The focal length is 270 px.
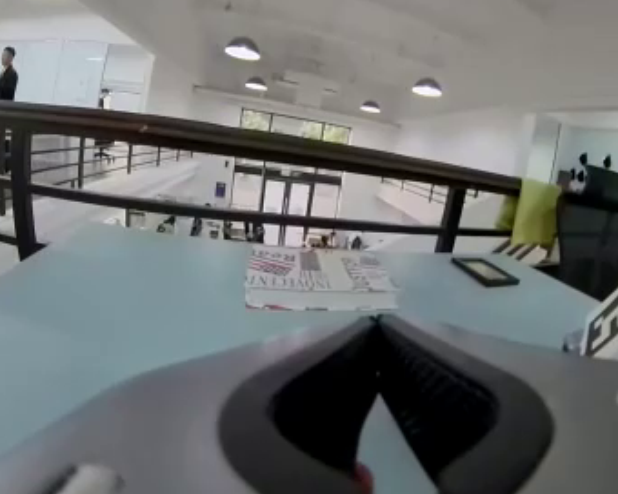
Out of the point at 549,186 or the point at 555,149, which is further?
the point at 555,149

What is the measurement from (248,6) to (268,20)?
0.46 metres

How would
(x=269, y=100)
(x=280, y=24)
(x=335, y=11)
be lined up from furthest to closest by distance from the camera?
(x=269, y=100) → (x=280, y=24) → (x=335, y=11)

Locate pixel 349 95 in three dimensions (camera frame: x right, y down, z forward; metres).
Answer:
(0.882, -3.594, 5.792)

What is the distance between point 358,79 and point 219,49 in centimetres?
338.7

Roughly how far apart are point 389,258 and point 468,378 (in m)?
0.63

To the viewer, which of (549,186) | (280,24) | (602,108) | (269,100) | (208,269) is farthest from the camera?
(269,100)

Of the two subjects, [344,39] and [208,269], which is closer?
[208,269]

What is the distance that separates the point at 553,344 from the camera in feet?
1.15

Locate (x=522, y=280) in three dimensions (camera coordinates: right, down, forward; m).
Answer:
(0.537, 0.113, 0.583)

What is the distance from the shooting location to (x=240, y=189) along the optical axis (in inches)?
284.97

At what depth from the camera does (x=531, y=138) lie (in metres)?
3.29

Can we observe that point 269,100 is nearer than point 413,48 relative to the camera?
No

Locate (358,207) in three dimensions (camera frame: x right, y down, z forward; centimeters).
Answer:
(126.3, -98.3, 687.2)

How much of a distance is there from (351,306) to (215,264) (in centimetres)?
26.6

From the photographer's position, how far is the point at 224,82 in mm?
5932

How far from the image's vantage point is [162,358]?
301 millimetres

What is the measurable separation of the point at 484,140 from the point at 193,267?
17.613 feet

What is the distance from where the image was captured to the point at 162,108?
4781 mm

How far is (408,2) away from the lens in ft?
9.37

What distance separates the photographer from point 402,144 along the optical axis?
6118 mm

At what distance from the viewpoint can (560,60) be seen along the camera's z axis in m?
2.24

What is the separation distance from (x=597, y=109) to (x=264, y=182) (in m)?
7.12
